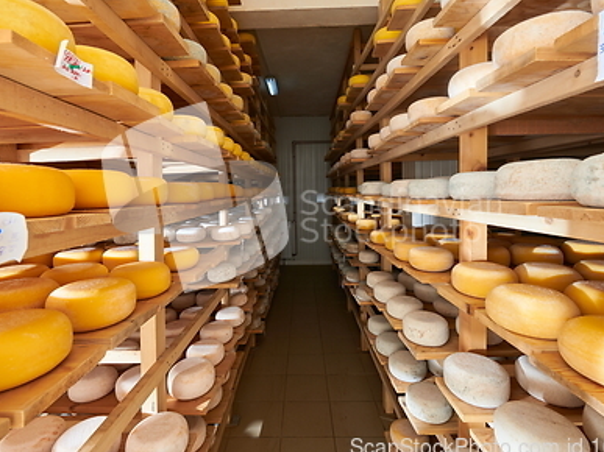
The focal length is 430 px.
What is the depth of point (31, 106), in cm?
85.2
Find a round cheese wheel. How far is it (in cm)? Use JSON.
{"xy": [2, 351], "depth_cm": 77.1}
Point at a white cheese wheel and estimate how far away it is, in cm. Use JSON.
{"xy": [536, 33], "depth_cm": 104.3}
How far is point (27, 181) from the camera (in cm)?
79.4
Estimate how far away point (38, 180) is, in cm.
81.4
